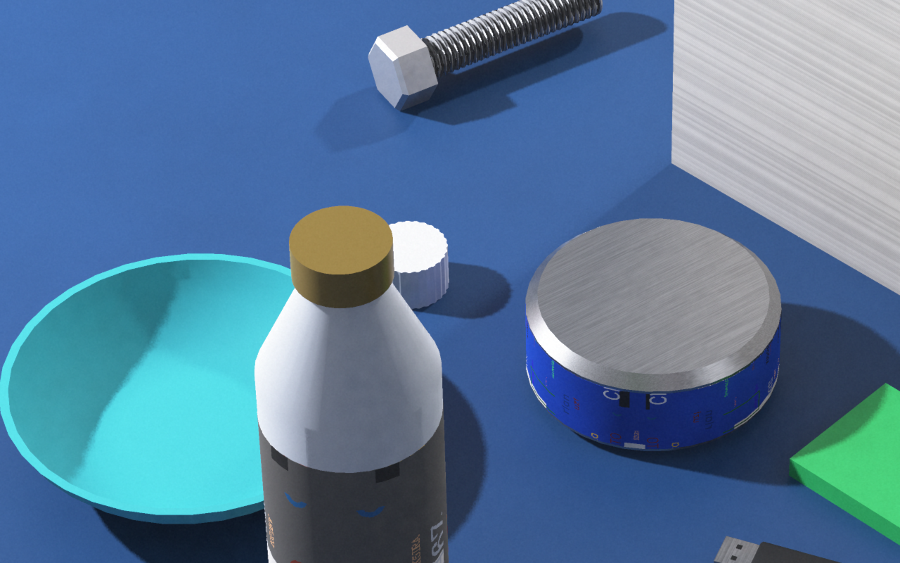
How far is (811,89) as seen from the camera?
4.436ft

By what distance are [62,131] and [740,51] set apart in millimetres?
255

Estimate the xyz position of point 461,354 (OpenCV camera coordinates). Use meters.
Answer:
(0.004, 0.025, 1.358)

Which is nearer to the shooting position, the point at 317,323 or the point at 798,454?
the point at 317,323

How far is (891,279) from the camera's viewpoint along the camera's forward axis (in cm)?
137.4

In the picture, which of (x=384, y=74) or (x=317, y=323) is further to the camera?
(x=384, y=74)

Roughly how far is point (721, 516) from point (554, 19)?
24.9cm

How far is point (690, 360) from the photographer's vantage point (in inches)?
51.26

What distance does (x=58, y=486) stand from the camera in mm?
1281

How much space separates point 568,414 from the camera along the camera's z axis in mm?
1320

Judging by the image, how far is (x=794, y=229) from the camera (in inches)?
55.06

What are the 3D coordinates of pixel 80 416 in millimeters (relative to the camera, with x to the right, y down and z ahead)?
(-123, 45, 1331)

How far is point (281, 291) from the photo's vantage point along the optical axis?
1.35m

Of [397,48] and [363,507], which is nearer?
[363,507]

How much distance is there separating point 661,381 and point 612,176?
0.15m

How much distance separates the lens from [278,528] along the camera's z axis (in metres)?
1.21

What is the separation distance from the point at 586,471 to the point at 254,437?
0.11 m

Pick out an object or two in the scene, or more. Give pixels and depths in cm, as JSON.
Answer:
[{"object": "cap", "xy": [420, 263], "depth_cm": 136.8}, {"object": "bowl", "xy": [149, 387], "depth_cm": 134.4}]
